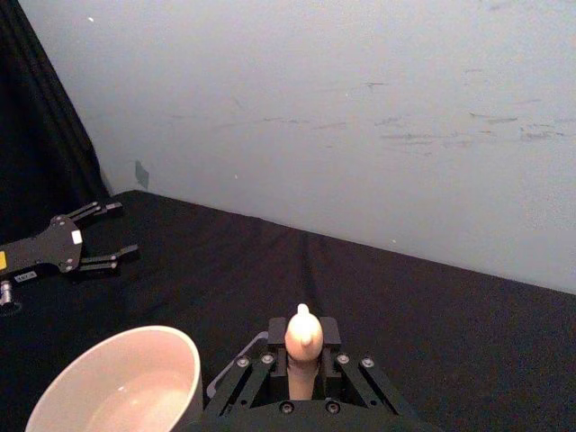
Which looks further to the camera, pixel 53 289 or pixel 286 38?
pixel 53 289

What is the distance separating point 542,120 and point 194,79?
0.467 meters

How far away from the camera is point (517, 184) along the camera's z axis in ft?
1.143

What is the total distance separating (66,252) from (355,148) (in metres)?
0.348

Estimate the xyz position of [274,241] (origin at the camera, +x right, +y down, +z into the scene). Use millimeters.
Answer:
(-19, 39, 546)

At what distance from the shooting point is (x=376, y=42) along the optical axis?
366mm

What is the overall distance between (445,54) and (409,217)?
19.0 centimetres

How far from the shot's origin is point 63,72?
821 mm

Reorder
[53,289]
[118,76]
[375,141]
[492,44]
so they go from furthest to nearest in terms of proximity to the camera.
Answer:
[118,76] > [53,289] > [375,141] > [492,44]

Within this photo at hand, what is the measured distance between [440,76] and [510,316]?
24.7 centimetres

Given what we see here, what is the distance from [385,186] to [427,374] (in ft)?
0.726

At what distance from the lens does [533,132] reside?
1.051ft

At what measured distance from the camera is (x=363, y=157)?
44.4 cm

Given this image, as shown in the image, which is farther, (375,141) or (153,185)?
(153,185)

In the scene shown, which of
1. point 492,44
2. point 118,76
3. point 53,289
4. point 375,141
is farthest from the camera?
point 118,76

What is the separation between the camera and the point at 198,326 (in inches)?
16.48

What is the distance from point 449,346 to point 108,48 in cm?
73.7

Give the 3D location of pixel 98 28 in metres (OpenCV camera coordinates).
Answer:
(-0.348, -0.349, 0.651)

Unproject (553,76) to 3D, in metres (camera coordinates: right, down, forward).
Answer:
(0.223, -0.117, 0.293)

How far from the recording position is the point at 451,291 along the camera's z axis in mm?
391

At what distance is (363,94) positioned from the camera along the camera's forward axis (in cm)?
40.3

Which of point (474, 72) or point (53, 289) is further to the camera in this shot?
point (53, 289)

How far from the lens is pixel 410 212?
1.441 feet
